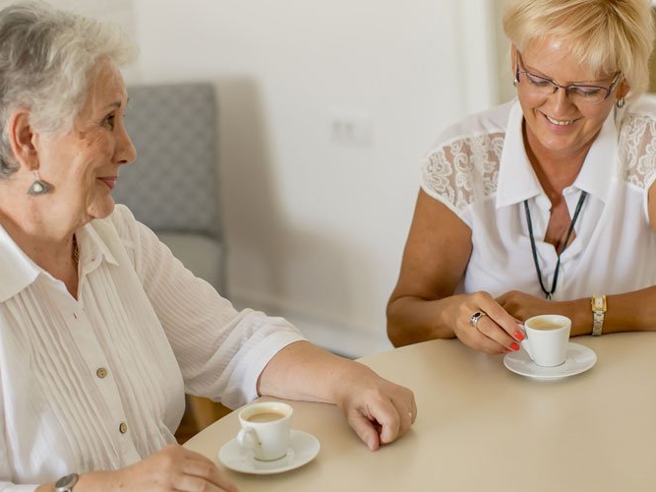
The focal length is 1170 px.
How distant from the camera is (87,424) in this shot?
1.51 metres

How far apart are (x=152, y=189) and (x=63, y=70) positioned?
88.0 inches

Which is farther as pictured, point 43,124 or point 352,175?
point 352,175

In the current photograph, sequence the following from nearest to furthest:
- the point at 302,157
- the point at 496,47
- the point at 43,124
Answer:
the point at 43,124, the point at 496,47, the point at 302,157

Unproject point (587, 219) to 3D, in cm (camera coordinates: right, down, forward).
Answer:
(46, -5, 209)

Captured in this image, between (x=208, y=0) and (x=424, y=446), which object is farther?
(x=208, y=0)

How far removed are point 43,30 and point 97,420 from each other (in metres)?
0.51

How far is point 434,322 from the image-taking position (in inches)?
76.0

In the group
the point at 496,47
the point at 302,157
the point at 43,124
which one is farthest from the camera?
the point at 302,157

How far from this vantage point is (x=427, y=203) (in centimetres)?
212

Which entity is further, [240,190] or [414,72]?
[240,190]

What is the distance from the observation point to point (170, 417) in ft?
5.66

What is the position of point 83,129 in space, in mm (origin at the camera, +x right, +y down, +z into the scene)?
(-311, -148, 1480)

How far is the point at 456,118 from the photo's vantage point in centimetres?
323

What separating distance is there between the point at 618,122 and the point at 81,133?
3.43ft

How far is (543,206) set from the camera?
210 centimetres

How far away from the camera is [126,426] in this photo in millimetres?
1574

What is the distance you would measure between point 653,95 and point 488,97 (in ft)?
1.44

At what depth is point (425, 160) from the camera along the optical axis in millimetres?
2128

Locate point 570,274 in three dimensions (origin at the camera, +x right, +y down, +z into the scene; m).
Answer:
(0.44, 0.05, 2.11)

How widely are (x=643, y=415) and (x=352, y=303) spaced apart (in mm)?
2197

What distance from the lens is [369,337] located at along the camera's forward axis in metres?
3.71

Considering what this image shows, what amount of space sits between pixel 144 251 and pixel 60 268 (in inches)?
8.1
